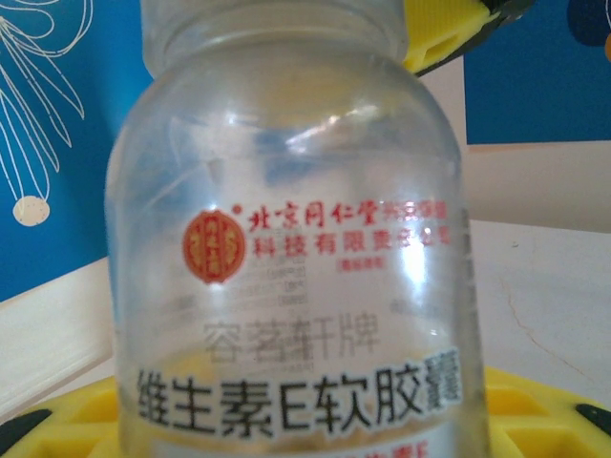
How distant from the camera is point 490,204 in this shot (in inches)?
28.10

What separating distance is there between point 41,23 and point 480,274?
0.639 m

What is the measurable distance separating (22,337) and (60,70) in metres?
0.329

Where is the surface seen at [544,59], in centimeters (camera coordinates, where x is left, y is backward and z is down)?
(-37.3, -58.0, -26.4)

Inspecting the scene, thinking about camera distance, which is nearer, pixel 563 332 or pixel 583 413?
pixel 583 413

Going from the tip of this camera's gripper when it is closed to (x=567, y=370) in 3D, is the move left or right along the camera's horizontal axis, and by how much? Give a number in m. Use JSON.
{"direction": "right", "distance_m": 0.240}

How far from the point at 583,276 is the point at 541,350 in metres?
0.163

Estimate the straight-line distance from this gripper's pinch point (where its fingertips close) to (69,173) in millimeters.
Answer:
495

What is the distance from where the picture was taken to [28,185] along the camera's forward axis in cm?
44.2

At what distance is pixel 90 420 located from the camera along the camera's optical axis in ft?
0.211

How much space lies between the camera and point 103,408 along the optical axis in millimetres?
67

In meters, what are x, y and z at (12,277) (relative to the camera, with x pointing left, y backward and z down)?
(0.346, -0.439, 0.058)

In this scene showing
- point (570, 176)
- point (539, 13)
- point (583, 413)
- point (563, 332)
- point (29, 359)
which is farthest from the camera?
point (570, 176)

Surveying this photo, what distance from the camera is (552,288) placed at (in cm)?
45.8

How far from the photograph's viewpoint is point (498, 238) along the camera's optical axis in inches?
23.97

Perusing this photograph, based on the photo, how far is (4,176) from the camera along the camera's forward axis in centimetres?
42.6

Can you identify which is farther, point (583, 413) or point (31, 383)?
point (31, 383)

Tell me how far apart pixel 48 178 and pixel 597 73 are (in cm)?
76.3

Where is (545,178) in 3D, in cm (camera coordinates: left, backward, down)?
(-40.8, -63.3, -8.4)

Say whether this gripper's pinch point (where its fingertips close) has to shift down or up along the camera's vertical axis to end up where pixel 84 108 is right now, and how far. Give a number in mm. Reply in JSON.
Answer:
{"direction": "up", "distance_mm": 189}

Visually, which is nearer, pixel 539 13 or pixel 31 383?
pixel 31 383

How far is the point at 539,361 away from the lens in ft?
1.180

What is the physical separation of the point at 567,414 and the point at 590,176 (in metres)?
0.681

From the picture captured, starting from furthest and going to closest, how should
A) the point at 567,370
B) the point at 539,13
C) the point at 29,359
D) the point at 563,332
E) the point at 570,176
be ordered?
the point at 570,176 → the point at 539,13 → the point at 29,359 → the point at 563,332 → the point at 567,370

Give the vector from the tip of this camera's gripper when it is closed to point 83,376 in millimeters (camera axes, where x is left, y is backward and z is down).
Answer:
(288, -385, 156)

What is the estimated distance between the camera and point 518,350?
0.378 meters

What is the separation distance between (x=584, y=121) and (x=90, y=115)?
714 mm
